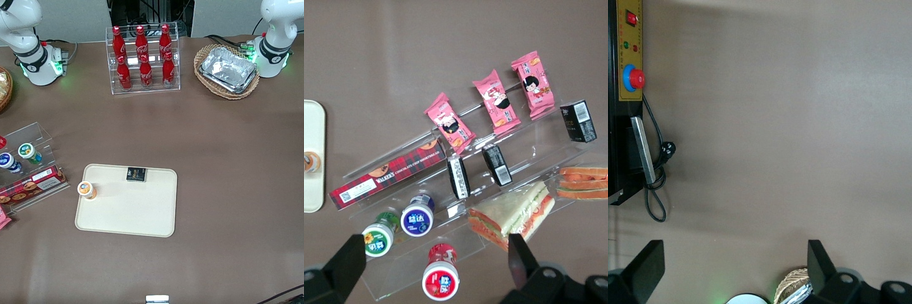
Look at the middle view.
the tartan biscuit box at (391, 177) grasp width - 4.2 cm.
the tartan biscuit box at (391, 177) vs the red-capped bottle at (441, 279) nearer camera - The red-capped bottle.
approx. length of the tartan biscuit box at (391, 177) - 23.5 cm.
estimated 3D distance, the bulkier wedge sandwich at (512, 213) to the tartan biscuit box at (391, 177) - 23.8 cm.
